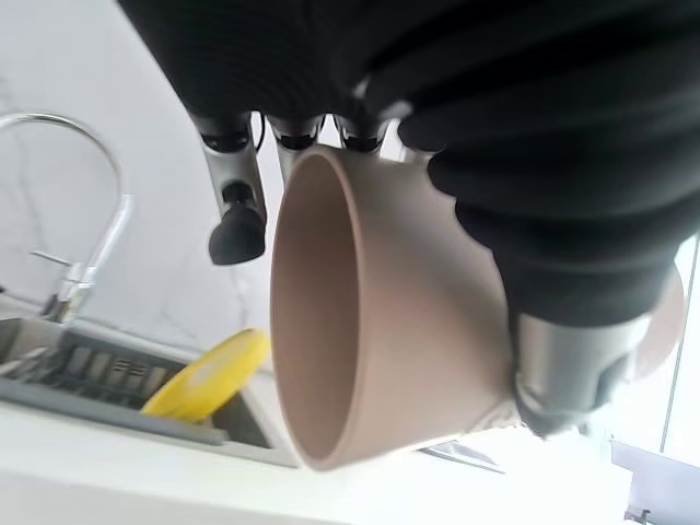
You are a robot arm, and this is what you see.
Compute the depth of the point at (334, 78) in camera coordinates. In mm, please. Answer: 67 millimetres.
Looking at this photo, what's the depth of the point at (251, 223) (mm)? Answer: 125 millimetres.
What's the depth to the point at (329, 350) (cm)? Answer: 14.9 centimetres.
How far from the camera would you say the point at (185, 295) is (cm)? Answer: 72.8 centimetres.
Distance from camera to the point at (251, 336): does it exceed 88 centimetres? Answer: No.
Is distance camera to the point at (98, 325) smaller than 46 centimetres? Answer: No.
